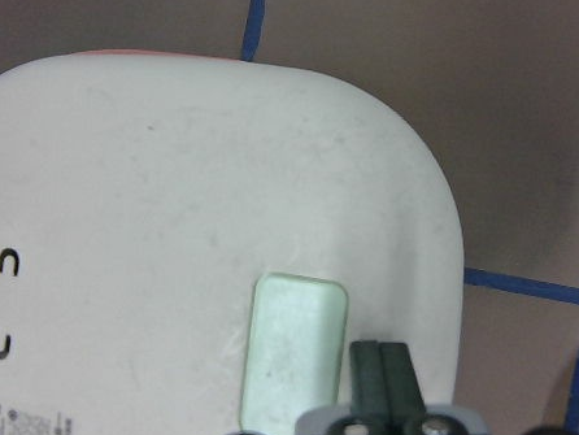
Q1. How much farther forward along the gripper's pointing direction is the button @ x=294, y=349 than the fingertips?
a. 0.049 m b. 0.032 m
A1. b.

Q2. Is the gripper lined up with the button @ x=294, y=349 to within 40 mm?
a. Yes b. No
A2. a.

